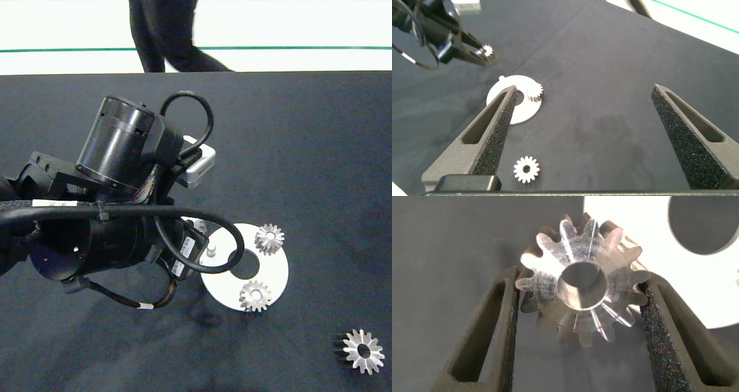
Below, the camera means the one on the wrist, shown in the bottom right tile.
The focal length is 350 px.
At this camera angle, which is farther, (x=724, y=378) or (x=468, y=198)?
(x=468, y=198)

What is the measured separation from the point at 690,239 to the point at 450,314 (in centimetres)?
15.1

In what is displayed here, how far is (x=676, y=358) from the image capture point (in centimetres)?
8.7

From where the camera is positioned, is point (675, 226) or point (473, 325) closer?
point (473, 325)

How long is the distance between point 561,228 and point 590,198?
0.099 meters

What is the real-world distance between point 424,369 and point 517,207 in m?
0.113

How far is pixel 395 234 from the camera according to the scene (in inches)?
7.76

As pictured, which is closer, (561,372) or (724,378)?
(724,378)

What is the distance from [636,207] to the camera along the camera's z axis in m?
0.202

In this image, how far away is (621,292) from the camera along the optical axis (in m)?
0.113

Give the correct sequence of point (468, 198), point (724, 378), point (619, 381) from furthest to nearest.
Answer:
point (619, 381), point (468, 198), point (724, 378)

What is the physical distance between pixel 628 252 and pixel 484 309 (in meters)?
0.049

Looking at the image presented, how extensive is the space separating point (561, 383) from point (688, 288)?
0.316 ft

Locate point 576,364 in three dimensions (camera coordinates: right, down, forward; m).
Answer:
(0.007, 0.044, 0.217)

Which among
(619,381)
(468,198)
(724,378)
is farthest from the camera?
(619,381)

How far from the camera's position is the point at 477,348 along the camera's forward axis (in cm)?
8.9

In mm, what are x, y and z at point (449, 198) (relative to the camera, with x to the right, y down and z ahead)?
(-68, -55, 197)

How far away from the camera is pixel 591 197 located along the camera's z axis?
19.9 cm

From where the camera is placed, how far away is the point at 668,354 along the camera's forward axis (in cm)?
9.4

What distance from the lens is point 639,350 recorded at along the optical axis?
219 mm

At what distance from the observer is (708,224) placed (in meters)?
0.211

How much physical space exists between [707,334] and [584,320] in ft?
0.124

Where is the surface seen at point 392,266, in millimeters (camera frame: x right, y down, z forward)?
(-102, -16, 199)
